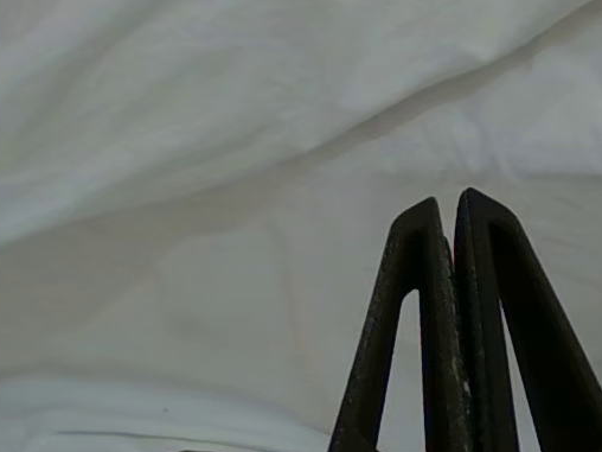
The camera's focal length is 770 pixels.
What's the camera's distance to the surface at (x=299, y=445)?
Options: 49.9 centimetres | 27.5 centimetres
49.9 centimetres
For the log: distance between the surface at (x=102, y=301) and the surface at (x=303, y=262)?
Options: 6.2 centimetres | 14.6 centimetres | 4.0 centimetres | 9.5 centimetres
14.6 centimetres
please estimate depth for the surface at (x=211, y=176)
Options: 183.9 centimetres | 19.2 centimetres | 86.6 centimetres | 40.8 centimetres
40.8 centimetres
Distance of the surface at (x=303, y=262) from the lens?
Options: 44.3 centimetres | 65.8 centimetres
44.3 centimetres
